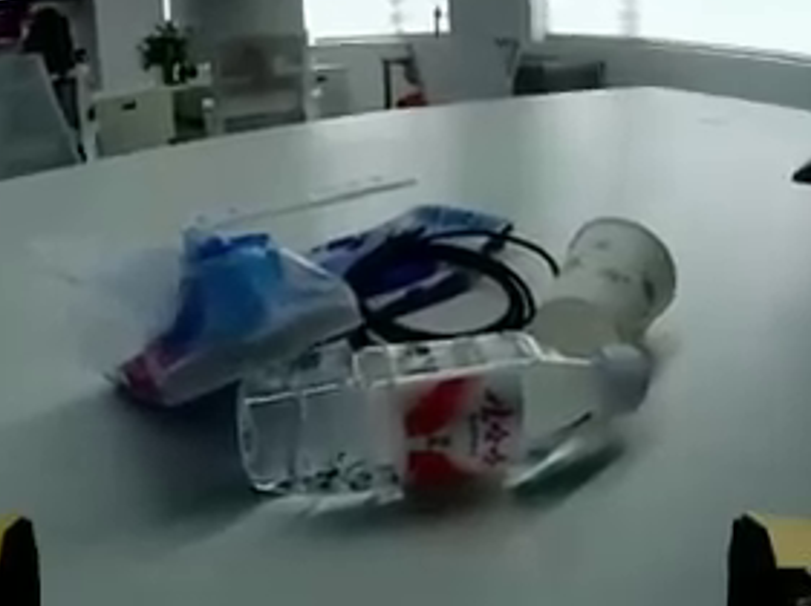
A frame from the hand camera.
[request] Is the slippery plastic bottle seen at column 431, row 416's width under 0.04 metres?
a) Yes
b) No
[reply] b
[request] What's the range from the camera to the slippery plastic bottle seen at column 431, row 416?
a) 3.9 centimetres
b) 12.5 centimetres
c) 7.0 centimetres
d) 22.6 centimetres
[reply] d
